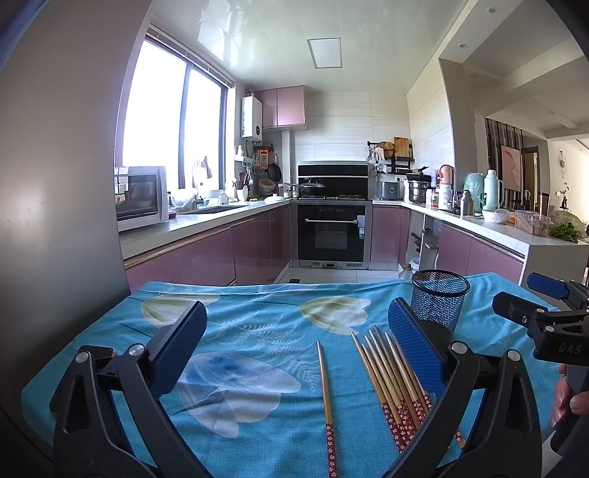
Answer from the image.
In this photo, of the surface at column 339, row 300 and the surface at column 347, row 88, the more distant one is the surface at column 347, row 88.
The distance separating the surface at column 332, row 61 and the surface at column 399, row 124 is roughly 1.30 m.
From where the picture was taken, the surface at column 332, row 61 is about 1.81 m away.
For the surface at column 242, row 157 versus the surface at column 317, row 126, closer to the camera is the surface at column 242, row 157.
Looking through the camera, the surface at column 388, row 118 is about 2.56 m away.
